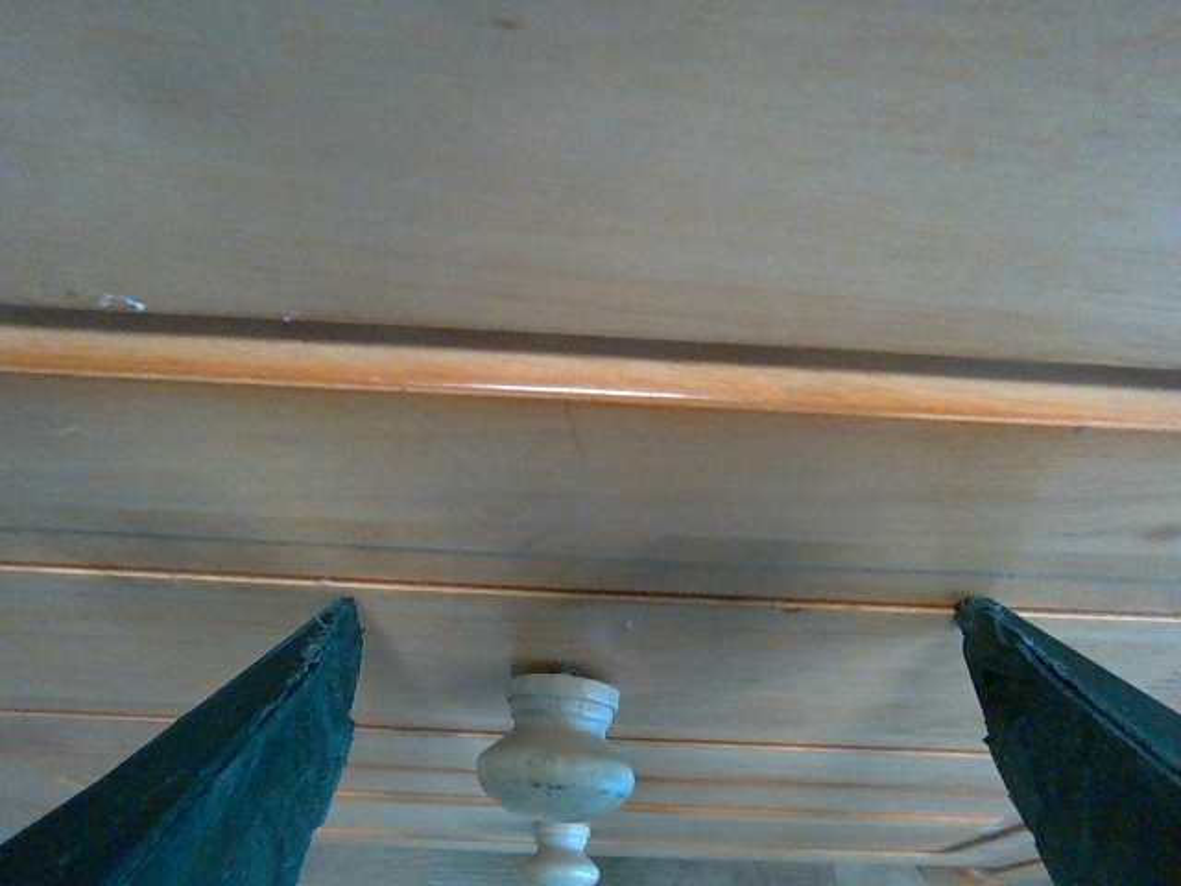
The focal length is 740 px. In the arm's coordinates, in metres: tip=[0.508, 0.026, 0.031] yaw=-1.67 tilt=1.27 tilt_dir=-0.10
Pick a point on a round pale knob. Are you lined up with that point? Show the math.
Round pale knob: at (556, 754)
Spot straight below the gripper: (649, 616)
Error right in the image: about -0.013 m
Error up in the image: about -0.011 m
Image right, in the arm's axes = (cos(yaw), sin(yaw)) = (cos(-1.67), sin(-1.67)) = (-0.099, -0.995)
Image up, in the arm's axes = (-sin(yaw), cos(yaw)) = (0.995, -0.099)
Move = error right * image right + error up * image up = -0.013 * (-0.099, -0.995) + (-0.011) * (0.995, -0.099) = (-0.010, 0.014) m
New position = tip + move = (0.508, 0.026) + (-0.010, 0.014) = (0.498, 0.040) m
Length of the move = sqrt((-0.010)^2 + 0.014^2) = 0.017 m
Lined up (within 0.02 m)? 0.017 < 0.02, so yes
